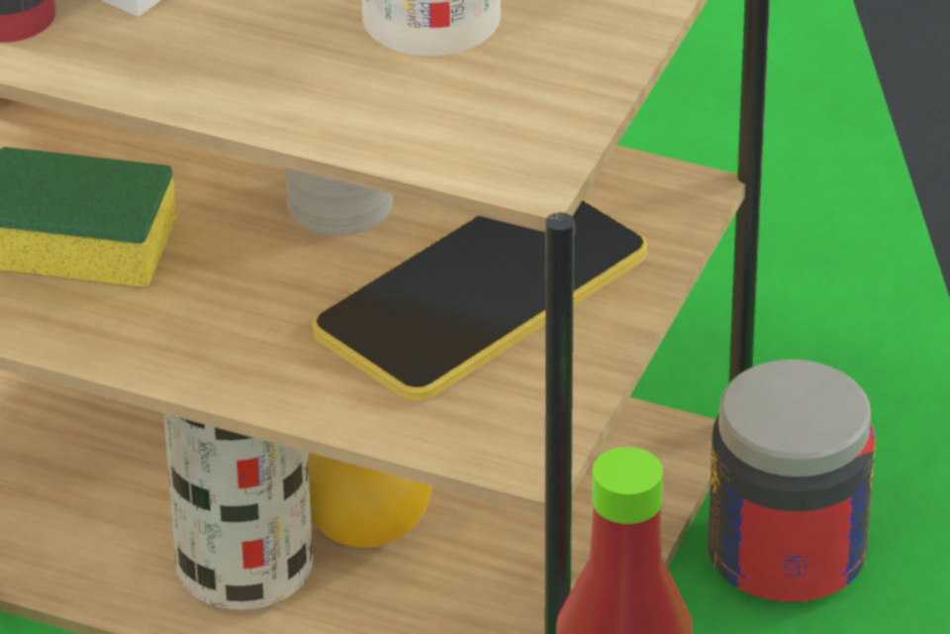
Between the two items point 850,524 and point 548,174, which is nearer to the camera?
point 548,174

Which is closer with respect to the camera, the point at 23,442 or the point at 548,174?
the point at 548,174

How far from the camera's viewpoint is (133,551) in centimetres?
198.6

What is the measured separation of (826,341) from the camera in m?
2.118

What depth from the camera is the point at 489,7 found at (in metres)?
1.755

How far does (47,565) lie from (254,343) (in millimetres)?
198

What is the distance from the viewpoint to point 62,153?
197.0 cm

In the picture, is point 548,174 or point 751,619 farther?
point 751,619

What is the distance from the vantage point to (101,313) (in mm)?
1874

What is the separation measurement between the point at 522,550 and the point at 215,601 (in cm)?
15.8

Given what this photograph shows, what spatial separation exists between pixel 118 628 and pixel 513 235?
275 mm

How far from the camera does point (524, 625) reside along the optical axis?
1942 mm

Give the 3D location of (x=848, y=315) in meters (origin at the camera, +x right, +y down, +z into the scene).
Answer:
(0.201, -0.001, 2.134)

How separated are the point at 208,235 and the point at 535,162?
274mm

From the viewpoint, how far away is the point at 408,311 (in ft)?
6.104

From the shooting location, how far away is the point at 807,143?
2251 millimetres

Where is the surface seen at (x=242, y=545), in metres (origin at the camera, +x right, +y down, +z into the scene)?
(-0.112, 0.110, 1.917)
